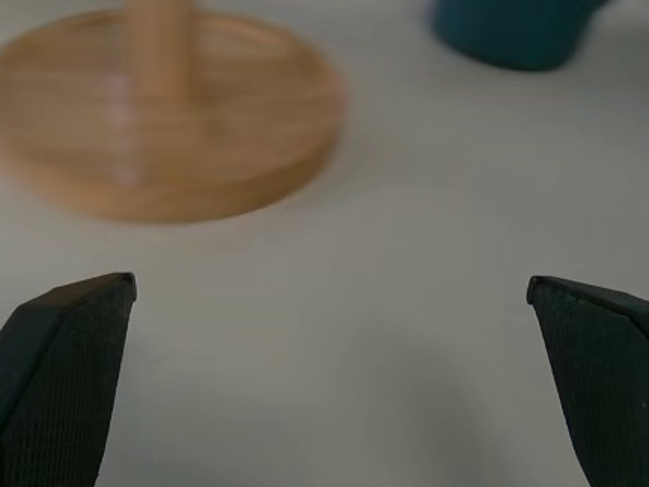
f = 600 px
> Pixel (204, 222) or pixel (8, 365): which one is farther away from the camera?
pixel (204, 222)
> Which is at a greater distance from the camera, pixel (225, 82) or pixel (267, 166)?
pixel (225, 82)
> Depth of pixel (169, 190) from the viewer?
6.7 inches
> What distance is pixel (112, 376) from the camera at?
3.5 inches
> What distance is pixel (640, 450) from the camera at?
2.9 inches
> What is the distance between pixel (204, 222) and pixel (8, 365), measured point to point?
4.6 inches
